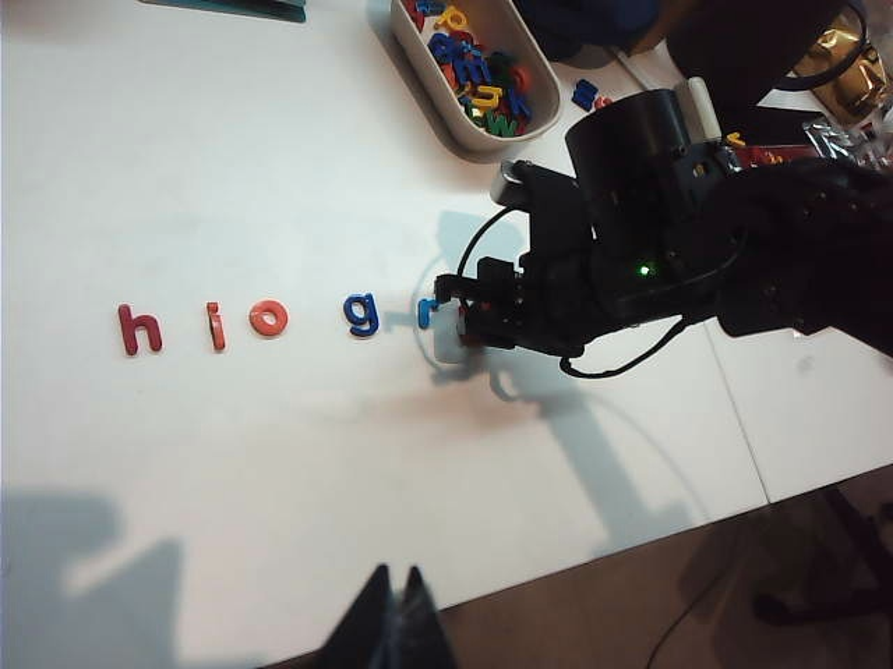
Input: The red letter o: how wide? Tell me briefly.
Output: Width-wise, the red letter o comes in at 2.4 centimeters.
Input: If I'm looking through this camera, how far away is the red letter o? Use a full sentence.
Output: The distance between the lens and the red letter o is 43.6 centimeters.
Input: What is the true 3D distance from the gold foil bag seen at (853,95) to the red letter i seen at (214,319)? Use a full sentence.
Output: The red letter i seen at (214,319) lies at a distance from the gold foil bag seen at (853,95) of about 90.5 centimeters.
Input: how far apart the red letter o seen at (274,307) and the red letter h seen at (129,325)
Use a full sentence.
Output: Taking depth into account, the red letter o seen at (274,307) and the red letter h seen at (129,325) are 8.9 centimeters apart.
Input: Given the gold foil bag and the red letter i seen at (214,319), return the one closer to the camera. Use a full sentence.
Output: Depth-wise, of the gold foil bag and the red letter i seen at (214,319), the nearer is the red letter i.
